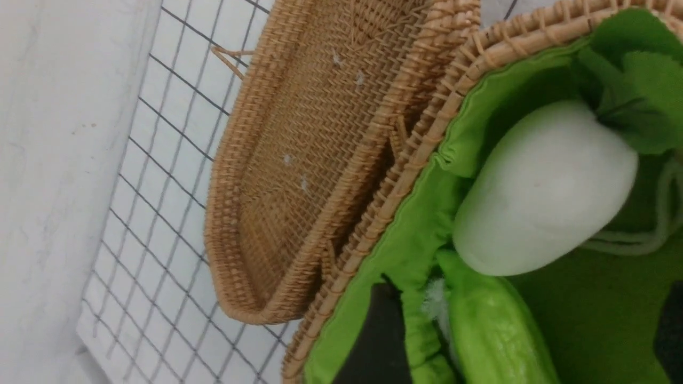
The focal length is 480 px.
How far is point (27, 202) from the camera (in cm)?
49.5
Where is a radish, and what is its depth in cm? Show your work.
Location: (553, 184)
Edges: (493, 150), (585, 240)
Span in the image = sqrt((585 - 493)^2 + (240 - 150)^2) = 129 px
Real span ≈ 4.8 cm
Distance = focal length * real span / span in the image = 480 * 4.8 / 129 = 17.9 cm
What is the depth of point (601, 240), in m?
0.205
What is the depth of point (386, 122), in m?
0.235
